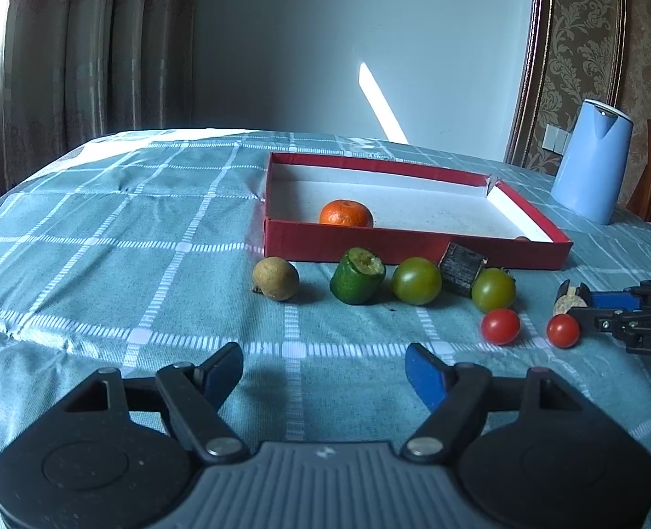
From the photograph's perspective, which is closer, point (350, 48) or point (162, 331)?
point (162, 331)

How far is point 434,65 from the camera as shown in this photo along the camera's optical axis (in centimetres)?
100.4

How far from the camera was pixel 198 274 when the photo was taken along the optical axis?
0.236 meters

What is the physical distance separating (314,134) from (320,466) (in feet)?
2.248

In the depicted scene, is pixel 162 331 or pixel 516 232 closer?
pixel 162 331

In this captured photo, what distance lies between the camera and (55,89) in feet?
1.885

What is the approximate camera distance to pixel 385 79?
106.8 cm

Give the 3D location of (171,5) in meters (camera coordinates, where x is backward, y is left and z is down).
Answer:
(-0.870, 0.551, -0.926)

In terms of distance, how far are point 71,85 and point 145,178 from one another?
58.8 cm

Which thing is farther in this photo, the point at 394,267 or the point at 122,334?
the point at 394,267

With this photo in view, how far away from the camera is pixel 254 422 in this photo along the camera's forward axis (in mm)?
143

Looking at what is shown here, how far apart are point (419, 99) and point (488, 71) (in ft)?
0.914

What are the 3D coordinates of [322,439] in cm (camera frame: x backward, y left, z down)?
(-14.0, 0.1, 7.8)

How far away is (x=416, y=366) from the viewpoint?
12.3 cm

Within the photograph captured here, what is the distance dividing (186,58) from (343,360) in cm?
135.3

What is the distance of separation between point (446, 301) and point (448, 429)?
0.193 metres

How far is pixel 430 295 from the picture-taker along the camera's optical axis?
228 mm

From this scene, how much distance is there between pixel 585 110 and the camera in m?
0.477

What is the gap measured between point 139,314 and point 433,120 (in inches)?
46.42

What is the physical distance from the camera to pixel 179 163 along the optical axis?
0.433 meters

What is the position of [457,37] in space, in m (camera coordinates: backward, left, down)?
(-0.934, -0.455, -0.783)

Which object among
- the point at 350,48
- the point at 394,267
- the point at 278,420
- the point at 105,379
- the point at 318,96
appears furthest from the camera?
the point at 318,96

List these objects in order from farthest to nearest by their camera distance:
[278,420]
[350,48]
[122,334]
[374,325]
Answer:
[350,48]
[374,325]
[122,334]
[278,420]
